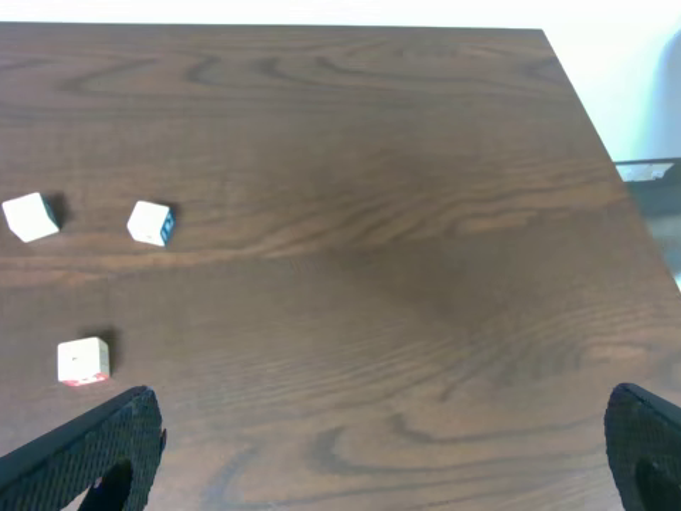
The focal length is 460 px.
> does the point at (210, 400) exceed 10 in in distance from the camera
Yes
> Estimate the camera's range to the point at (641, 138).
That's 45.0 in.
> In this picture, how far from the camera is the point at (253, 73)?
It's roughly 23.4 in from the lens.
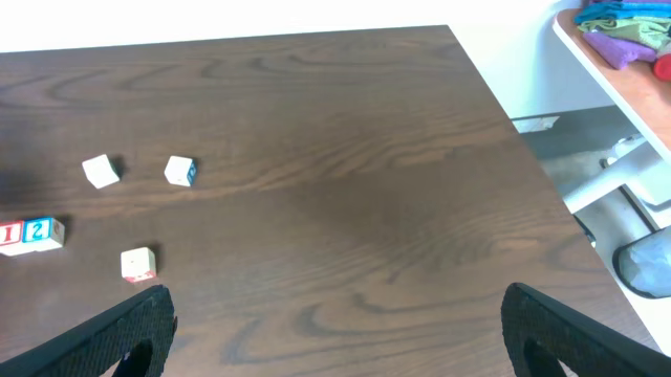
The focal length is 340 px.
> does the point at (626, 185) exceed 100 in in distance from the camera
No
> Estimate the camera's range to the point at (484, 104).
That's 26.3 in.
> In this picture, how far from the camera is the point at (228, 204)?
It's roughly 19.4 in from the lens.
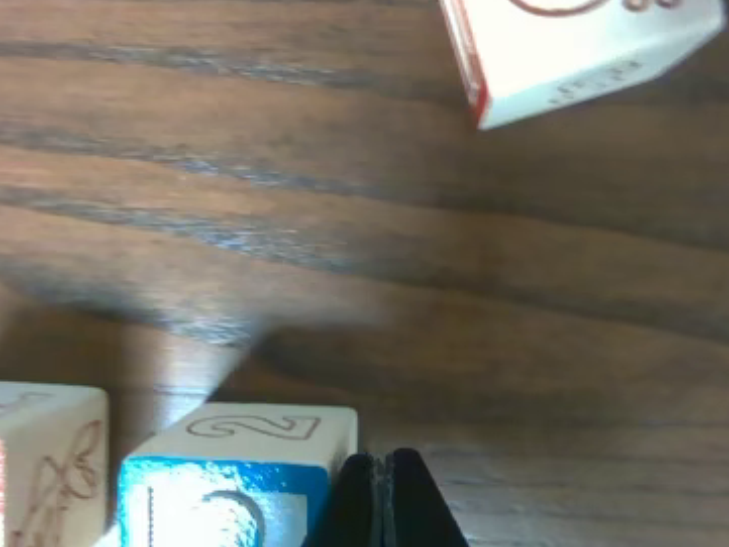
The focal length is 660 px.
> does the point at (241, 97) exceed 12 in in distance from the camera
No
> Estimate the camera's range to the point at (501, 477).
That's 4.5 in.
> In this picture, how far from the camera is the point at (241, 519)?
It's roughly 3.4 in from the lens.
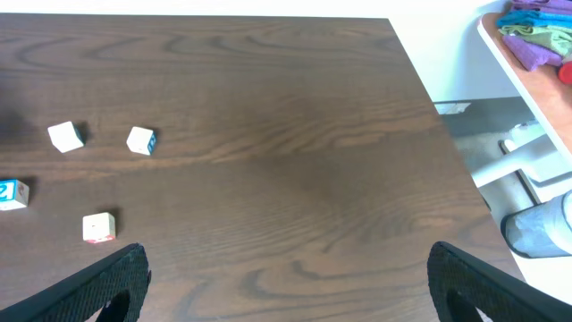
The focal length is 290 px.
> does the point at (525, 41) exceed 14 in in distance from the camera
Yes
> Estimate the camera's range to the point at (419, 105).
That's 25.0 in.
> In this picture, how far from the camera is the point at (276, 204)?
It's roughly 18.5 in from the lens.
